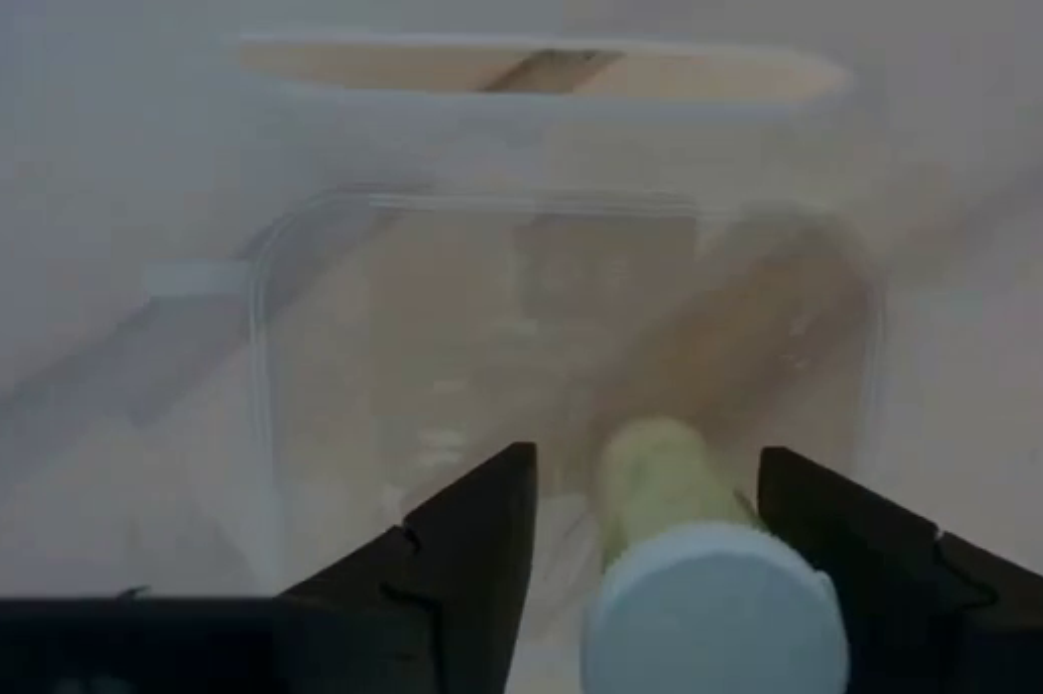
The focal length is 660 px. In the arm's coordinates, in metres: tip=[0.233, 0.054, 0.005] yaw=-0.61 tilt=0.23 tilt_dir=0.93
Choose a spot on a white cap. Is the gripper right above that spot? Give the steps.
White cap: at (713, 636)
Spot straight below the gripper: (660, 482)
Gap right in the picture: about 0.001 m
Gap up in the picture: about -0.002 m
Picture right, in the arm's axes = (cos(yaw), sin(yaw)) = (cos(-0.61), sin(-0.61)) = (0.820, -0.573)
Picture up, in the arm's axes = (-sin(yaw), cos(yaw)) = (0.573, 0.820)
Move = gap right * picture right + gap up * picture up = 0.001 * (0.820, -0.573) + (-0.002) * (0.573, 0.820) = (0.000, -0.002) m
Target = tip + move = (0.233, 0.054) + (0.000, -0.002) = (0.233, 0.052) m
Length of the move = sqrt(0.000^2 + (-0.002)^2) = 0.002 m
Lined up (within 0.02 m)? 0.002 < 0.02, so yes
